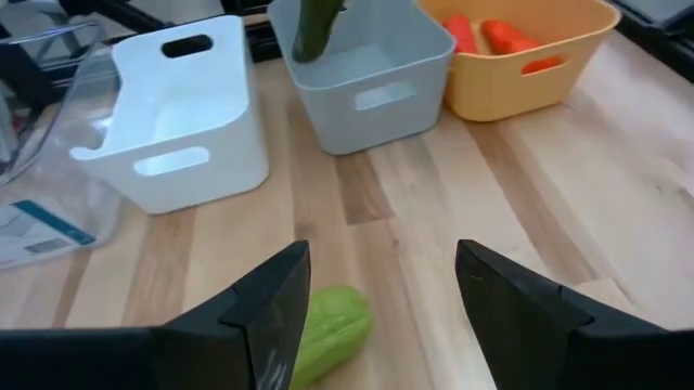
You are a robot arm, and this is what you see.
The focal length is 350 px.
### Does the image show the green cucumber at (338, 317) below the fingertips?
Yes

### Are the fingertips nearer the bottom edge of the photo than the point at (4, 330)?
No

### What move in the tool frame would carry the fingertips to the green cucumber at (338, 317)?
Left 1.8 centimeters, down 7.9 centimeters, forward 6.7 centimeters

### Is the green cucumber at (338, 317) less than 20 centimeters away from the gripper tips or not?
Yes

